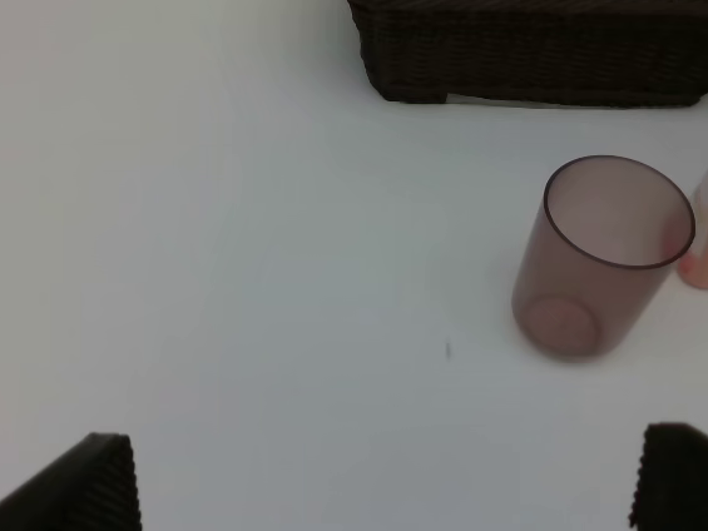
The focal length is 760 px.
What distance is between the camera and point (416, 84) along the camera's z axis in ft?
1.766

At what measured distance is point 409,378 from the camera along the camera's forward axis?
0.425 metres

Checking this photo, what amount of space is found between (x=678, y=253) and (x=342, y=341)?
184mm

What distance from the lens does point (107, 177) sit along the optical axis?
0.509 m

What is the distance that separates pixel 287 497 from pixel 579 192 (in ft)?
0.711

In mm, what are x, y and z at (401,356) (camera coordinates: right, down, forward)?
(27, 52, 434)

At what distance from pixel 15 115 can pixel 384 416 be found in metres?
0.340

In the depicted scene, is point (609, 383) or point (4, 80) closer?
point (609, 383)

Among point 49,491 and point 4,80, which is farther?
point 4,80

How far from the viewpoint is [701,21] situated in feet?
1.555

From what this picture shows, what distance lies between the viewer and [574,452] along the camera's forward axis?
40.2cm

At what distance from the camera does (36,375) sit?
417 mm

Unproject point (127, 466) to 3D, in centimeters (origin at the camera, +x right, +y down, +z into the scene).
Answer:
(-3.3, 2.9, 11.3)

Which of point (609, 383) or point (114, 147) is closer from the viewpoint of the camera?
point (609, 383)

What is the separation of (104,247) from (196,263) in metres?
0.058

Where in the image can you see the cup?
(604, 257)

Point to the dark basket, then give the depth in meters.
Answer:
(535, 38), 0.491 meters

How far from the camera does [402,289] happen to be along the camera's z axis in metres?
0.462

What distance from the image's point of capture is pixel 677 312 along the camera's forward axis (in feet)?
1.508
